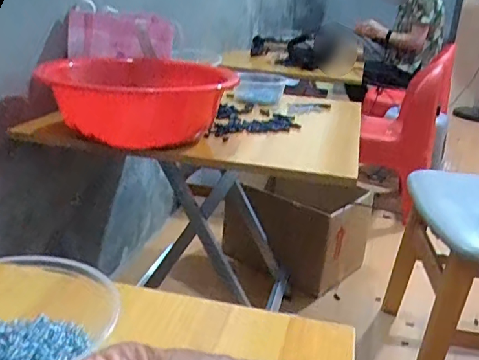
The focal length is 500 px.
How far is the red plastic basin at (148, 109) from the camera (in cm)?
93.6
